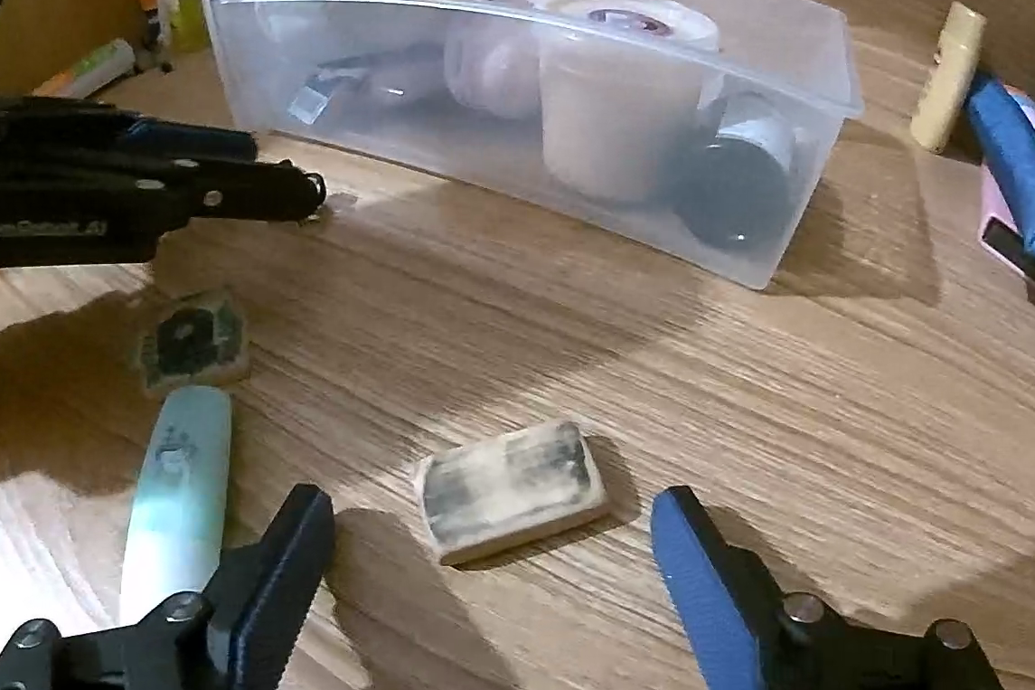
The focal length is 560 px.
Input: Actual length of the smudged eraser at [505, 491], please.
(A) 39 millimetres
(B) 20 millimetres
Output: A
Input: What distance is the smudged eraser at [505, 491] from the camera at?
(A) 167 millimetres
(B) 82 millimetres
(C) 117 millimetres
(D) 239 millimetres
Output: C
